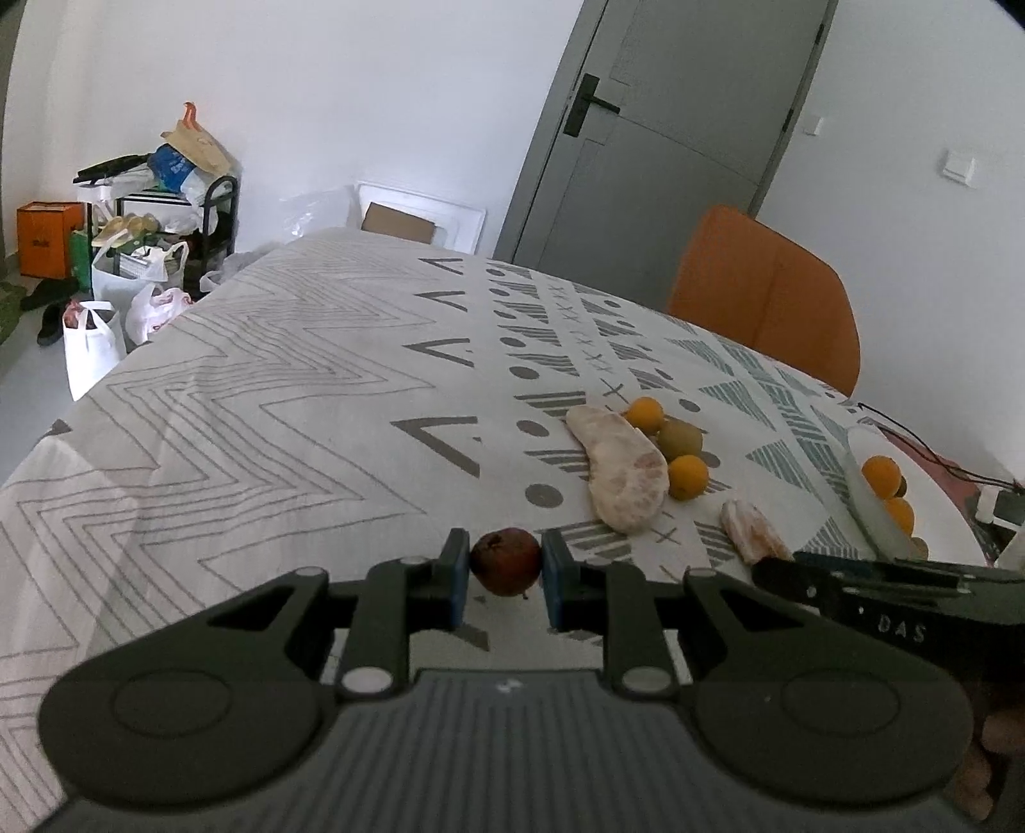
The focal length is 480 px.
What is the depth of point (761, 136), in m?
1.340
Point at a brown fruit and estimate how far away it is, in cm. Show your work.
Location: (507, 556)
Edges: (505, 528), (505, 596)
Span in pixels = 596 - 528 = 68 px
Real span: about 2.0 cm
Depth = focal length * real span / span in pixels = 480 * 2.0 / 68 = 14.1 cm
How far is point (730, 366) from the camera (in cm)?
43.9
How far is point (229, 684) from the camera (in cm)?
5.1
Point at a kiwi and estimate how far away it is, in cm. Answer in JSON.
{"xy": [681, 437], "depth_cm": 27.1}
